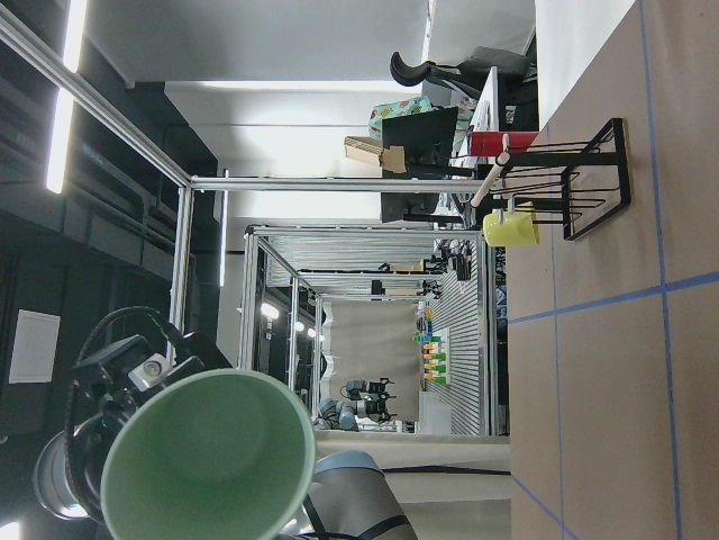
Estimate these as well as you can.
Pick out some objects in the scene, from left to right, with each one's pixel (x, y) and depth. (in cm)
1. black computer monitor: [426, 138], 229.0 cm
2. red cylinder: [481, 143], 132.9 cm
3. black wire dish rack: [579, 187], 90.9 cm

